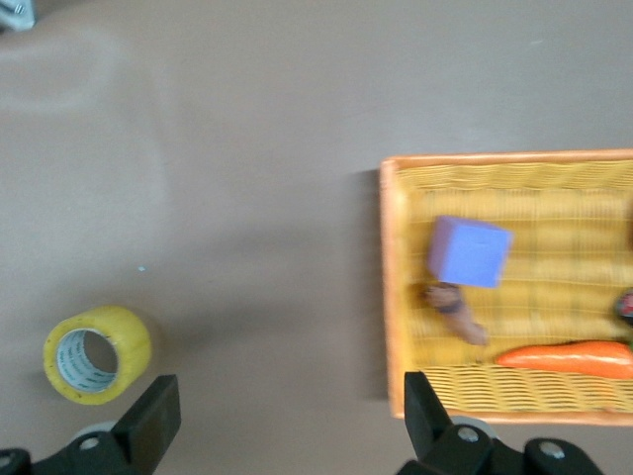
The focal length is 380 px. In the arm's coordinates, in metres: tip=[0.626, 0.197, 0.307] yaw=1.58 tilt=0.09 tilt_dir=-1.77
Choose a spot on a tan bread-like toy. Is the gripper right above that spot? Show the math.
Tan bread-like toy: at (445, 297)
Where the gripper would land: (329, 263)
Offset right in the picture ≈ 0.122 m
Offset up in the picture ≈ -0.022 m
Picture right, in the arm's axes = (cos(yaw), sin(yaw)) = (cos(1.58), sin(1.58)) = (-0.009, 1.000)
Picture up, in the arm's axes = (-sin(yaw), cos(yaw)) = (-1.000, -0.009)
Move = offset right × picture right + offset up × picture up = 0.122 × (-0.009, 1.000) + (-0.022) × (-1.000, -0.009) = (0.021, 0.122) m
Goal = tip + move = (0.626, 0.197) + (0.021, 0.122) = (0.647, 0.319) m
Distance to move = √(0.021² + 0.122²) = 0.124 m
Lined up (within 0.02 m)? 0.124 ≥ 0.02, so no
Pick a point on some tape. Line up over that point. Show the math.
Tape: at (73, 375)
Where the gripper would land: (329, 263)
Offset right in the picture ≈ -0.316 m
Offset up in the picture ≈ -0.136 m
Picture right, in the arm's axes = (cos(yaw), sin(yaw)) = (cos(1.58), sin(1.58)) = (-0.009, 1.000)
Picture up, in the arm's axes = (-sin(yaw), cos(yaw)) = (-1.000, -0.009)
Move = offset right × picture right + offset up × picture up = -0.316 × (-0.009, 1.000) + (-0.136) × (-1.000, -0.009) = (0.139, -0.315) m
Goal = tip + move = (0.626, 0.197) + (0.139, -0.315) = (0.765, -0.118) m
Distance to move = √(0.139² + (-0.315)²) = 0.344 m
Lined up before the move (within 0.02 m)? 0.344 ≥ 0.02, so no
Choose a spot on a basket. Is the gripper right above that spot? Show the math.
Basket: at (564, 202)
Where the gripper would land: (329, 263)
Offset right in the picture ≈ 0.271 m
Offset up in the picture ≈ 0.074 m
Picture right, in the arm's axes = (cos(yaw), sin(yaw)) = (cos(1.58), sin(1.58)) = (-0.009, 1.000)
Picture up, in the arm's axes = (-sin(yaw), cos(yaw)) = (-1.000, -0.009)
Move = offset right × picture right + offset up × picture up = 0.271 × (-0.009, 1.000) + 0.074 × (-1.000, -0.009) = (-0.076, 0.270) m
Goal = tip + move = (0.626, 0.197) + (-0.076, 0.270) = (0.550, 0.467) m
Distance to move = √((-0.076)² + 0.270²) = 0.280 m
Lined up (within 0.02 m)? 0.280 ≥ 0.02, so no
